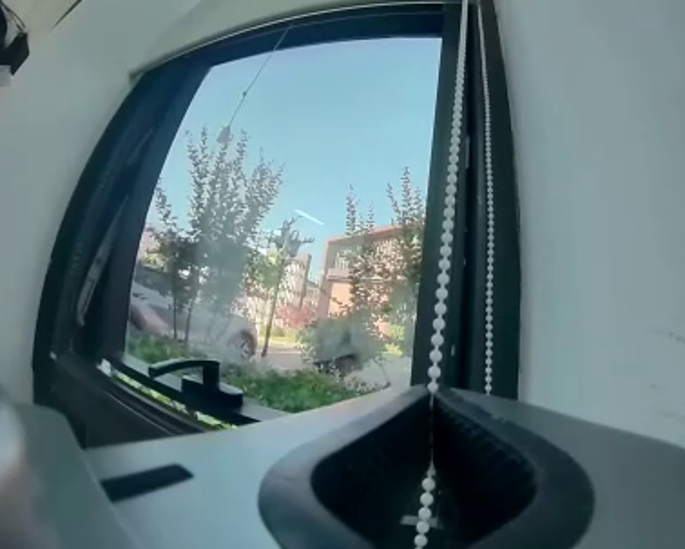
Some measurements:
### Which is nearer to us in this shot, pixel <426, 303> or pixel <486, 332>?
Pixel <486, 332>

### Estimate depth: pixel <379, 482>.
0.07 meters

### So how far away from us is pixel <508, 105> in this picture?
0.21 meters

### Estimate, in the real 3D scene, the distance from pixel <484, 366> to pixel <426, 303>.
0.09 meters

